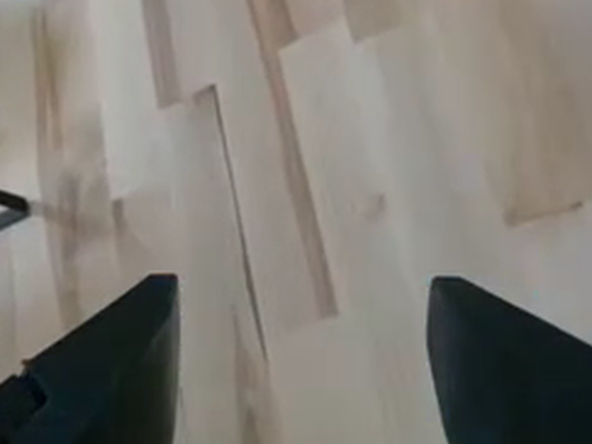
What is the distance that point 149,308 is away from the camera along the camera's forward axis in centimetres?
9.3

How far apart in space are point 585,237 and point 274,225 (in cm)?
15.4

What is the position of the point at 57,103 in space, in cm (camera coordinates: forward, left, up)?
(52.9, 16.5, 8.1)

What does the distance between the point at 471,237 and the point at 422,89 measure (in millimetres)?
80

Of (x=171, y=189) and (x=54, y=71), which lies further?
(x=54, y=71)

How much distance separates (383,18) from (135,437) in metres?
0.365

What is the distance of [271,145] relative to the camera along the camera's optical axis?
433 millimetres

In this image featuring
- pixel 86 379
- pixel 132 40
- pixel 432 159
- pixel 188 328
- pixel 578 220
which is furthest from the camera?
pixel 132 40

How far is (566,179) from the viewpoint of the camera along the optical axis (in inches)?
13.91

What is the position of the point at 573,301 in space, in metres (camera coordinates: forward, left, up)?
(0.341, -0.115, -0.032)

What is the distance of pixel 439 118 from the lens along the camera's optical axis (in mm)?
388

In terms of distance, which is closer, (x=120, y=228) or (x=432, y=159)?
(x=432, y=159)

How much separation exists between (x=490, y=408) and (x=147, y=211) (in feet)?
1.294

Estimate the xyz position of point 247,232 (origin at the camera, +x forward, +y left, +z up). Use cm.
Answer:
(42.8, 2.7, -0.6)

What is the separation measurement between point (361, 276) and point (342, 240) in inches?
0.86

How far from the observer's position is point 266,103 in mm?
441

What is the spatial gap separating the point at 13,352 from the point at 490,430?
0.456 metres

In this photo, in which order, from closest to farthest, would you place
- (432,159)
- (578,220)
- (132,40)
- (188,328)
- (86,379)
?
(86,379) → (578,220) → (432,159) → (188,328) → (132,40)

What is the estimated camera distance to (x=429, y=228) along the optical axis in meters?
0.378

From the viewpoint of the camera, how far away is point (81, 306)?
0.475 meters

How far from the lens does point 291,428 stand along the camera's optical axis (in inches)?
15.36

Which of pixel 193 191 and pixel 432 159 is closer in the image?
pixel 432 159

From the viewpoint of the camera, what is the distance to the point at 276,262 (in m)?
0.414
